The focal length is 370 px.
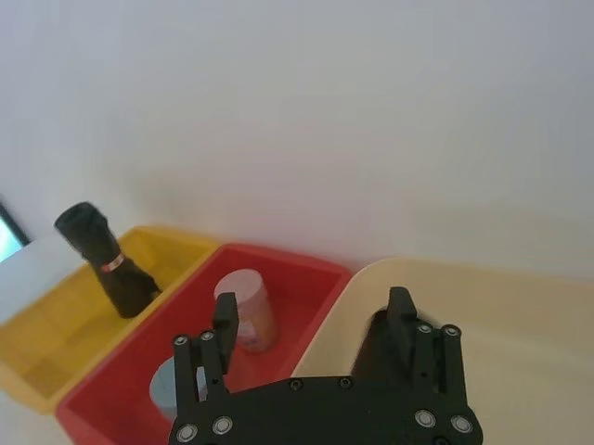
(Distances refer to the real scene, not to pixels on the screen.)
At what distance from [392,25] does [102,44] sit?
1.051ft

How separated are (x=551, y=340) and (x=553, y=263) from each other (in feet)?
0.250

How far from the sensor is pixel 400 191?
1.094 ft

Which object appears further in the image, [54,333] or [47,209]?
[47,209]

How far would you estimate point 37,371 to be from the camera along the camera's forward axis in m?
0.437

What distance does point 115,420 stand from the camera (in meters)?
0.349

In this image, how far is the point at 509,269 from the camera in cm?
32.1

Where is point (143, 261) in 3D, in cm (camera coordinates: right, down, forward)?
(-23.7, 6.0, 55.5)

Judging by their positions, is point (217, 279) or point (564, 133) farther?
point (217, 279)

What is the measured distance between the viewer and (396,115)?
0.957 feet

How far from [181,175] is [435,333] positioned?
1.274 ft

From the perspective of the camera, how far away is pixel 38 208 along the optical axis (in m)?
0.737

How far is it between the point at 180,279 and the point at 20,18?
36.8 cm

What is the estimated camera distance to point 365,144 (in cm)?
32.2

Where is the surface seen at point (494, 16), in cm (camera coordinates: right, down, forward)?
(12.1, -12.8, 22.3)

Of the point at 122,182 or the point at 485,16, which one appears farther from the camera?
the point at 122,182

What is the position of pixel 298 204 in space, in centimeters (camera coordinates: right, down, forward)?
(0.0, -2.0, 40.2)

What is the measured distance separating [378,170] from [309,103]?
8.6 cm

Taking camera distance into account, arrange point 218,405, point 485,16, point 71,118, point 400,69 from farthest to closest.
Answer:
point 71,118 > point 400,69 > point 485,16 > point 218,405

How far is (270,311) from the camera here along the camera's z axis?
0.386 meters

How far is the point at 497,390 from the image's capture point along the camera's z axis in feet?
1.015

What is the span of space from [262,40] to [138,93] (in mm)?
185

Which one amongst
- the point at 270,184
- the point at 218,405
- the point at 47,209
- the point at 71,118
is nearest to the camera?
the point at 218,405
